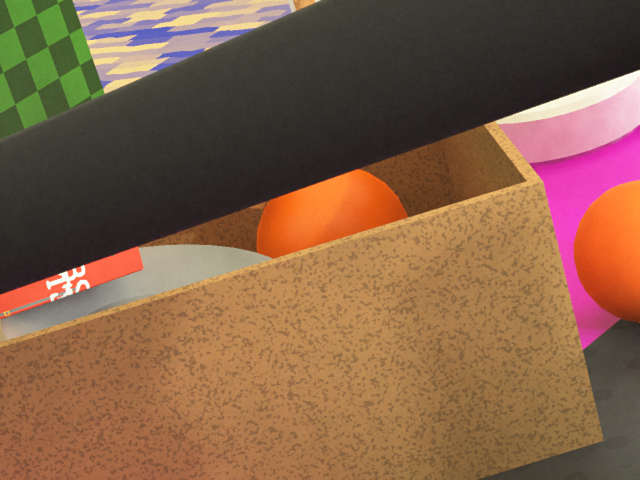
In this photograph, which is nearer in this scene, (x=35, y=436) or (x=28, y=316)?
(x=35, y=436)

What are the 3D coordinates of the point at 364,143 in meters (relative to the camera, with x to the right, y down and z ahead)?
(0.011, -0.024, 0.371)

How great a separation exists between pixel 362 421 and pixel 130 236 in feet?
0.728

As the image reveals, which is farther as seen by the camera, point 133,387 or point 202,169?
point 133,387

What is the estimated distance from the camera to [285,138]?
14.77 inches

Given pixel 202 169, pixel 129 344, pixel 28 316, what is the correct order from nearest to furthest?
pixel 202 169
pixel 129 344
pixel 28 316

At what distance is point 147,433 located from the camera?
0.606 m

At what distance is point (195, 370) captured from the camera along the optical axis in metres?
0.598

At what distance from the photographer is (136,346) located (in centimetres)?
59.1

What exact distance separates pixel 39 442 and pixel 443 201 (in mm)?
333

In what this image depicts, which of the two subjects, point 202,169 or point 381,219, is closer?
point 202,169

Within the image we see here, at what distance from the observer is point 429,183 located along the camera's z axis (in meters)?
0.855

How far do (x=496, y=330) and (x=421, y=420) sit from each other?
0.049 m

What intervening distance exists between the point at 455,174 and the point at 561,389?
232mm

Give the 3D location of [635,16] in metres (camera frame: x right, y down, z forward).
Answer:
(0.068, -0.048, 0.325)

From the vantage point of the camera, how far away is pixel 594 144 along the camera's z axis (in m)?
0.916

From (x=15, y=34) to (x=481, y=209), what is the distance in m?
0.709

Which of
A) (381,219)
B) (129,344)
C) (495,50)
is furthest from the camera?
(381,219)

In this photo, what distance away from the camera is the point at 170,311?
1.928 feet

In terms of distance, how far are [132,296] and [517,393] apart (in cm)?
21.5

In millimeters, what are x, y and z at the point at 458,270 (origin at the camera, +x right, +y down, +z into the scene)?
(55, 12, 596)

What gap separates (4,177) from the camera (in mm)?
426

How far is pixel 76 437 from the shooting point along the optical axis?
602mm
